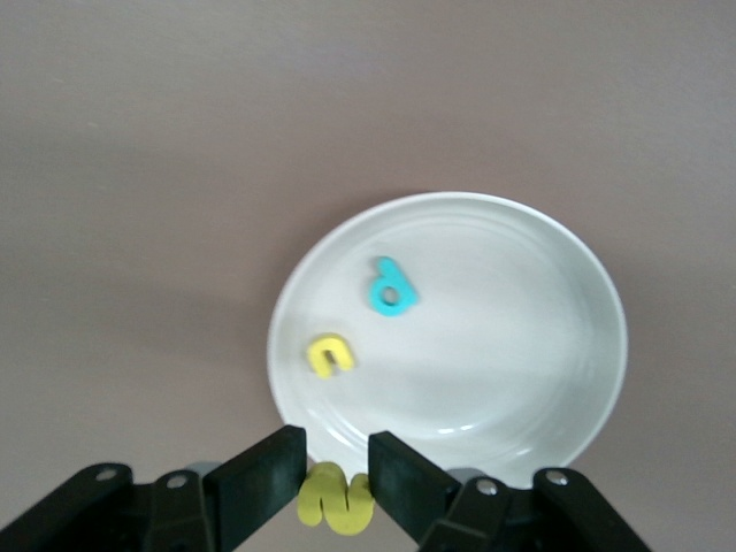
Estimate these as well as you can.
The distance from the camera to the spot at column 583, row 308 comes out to 24.6cm.
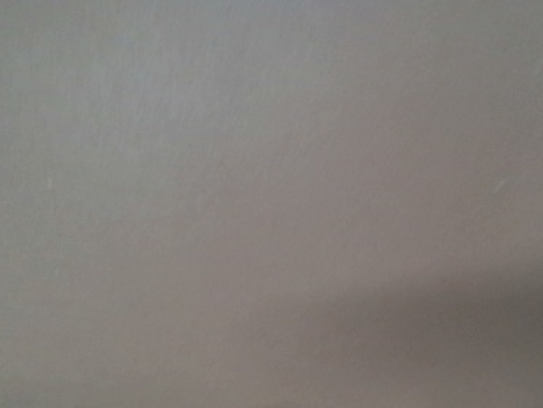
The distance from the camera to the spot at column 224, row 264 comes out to 20.0cm.
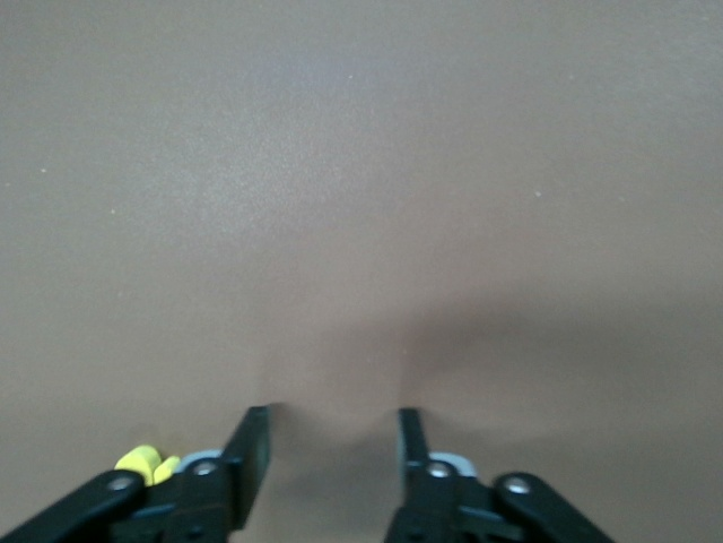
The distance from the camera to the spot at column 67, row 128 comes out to 16.6cm.
